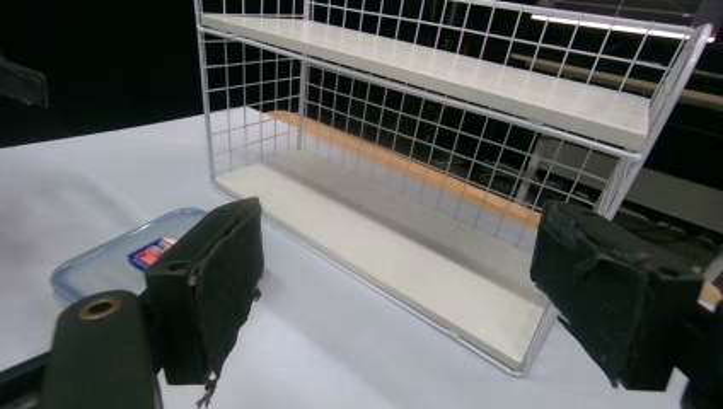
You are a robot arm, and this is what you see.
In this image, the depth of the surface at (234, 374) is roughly 0.261 m.
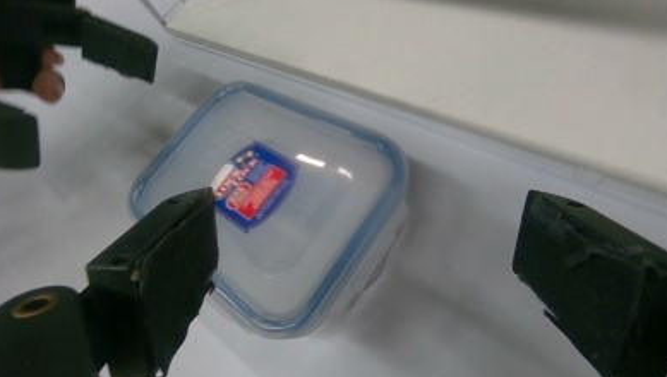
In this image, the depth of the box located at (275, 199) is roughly 0.155 m.
